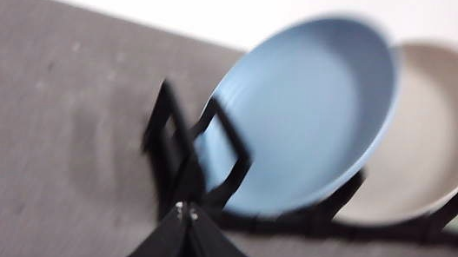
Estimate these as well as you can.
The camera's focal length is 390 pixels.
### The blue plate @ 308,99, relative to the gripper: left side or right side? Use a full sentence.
In the photo, the blue plate @ 308,99 is found to the right of the gripper.

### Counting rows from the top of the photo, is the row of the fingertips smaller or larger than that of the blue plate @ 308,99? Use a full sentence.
The row number is larger for the fingertips.

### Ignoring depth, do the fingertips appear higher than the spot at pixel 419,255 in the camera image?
Yes.

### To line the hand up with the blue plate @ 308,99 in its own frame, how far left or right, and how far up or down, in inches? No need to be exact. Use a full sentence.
In the gripper frame, pointing the fingers straight at the blue plate @ 308,99 calls for a shift of 5 in to the right and 1 in down.

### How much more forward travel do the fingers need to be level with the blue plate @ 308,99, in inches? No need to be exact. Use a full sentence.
Along where the gripper points, the separation between its tips and the blue plate @ 308,99 is 10 in.

